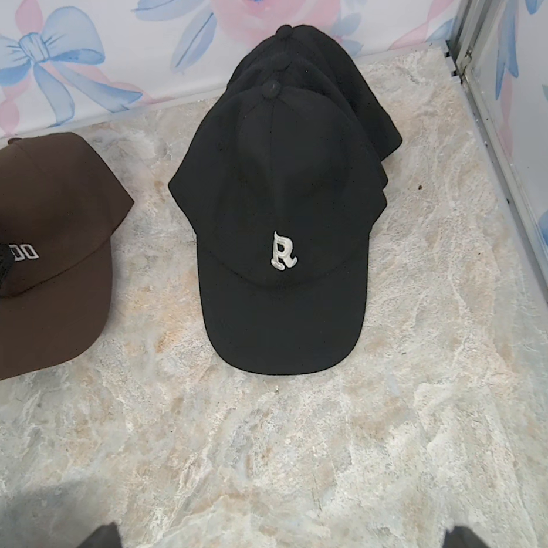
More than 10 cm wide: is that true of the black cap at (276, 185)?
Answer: Yes
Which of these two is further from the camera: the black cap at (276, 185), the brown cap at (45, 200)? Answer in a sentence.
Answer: Between the black cap at (276, 185) and the brown cap at (45, 200), the object deeper in the scene is the brown cap.
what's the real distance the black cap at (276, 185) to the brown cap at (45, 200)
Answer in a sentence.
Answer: The actual distance between the black cap at (276, 185) and the brown cap at (45, 200) is close to 23.5 cm.
